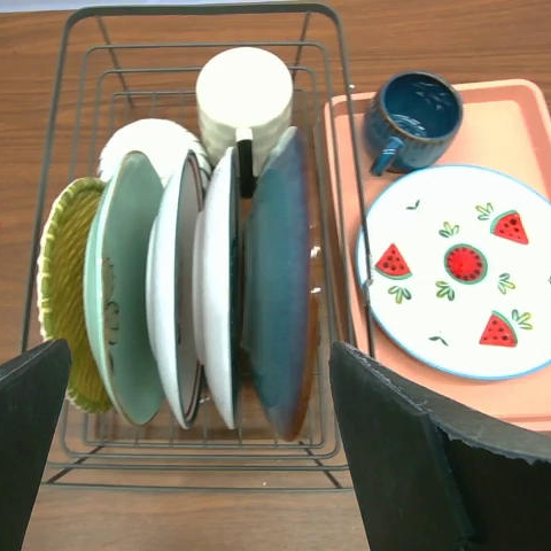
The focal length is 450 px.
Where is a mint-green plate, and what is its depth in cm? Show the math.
Location: (124, 387)
Endpoints: (123, 157), (123, 414)
Apparent size = 414 - 157 = 257 px
Actual size ≈ 16.8 cm
Distance = focal length × actual size / apparent size = 450 × 16.8 / 257 = 29.4 cm
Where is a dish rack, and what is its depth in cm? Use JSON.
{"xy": [111, 83], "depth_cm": 51.9}
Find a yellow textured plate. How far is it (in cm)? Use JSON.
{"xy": [70, 246], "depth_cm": 28.6}
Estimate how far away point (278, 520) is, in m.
0.380
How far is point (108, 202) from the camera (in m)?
0.274
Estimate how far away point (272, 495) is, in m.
0.386
